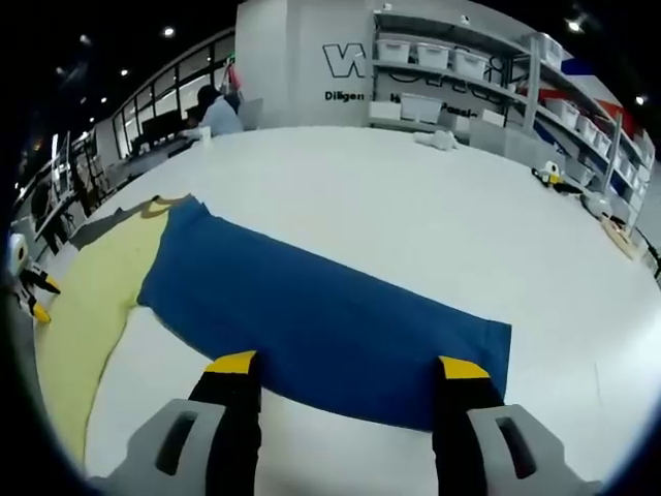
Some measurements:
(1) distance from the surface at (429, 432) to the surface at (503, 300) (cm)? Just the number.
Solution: 12.9
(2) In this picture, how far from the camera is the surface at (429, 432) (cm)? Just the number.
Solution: 8.5
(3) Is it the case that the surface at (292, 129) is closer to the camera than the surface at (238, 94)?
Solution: Yes
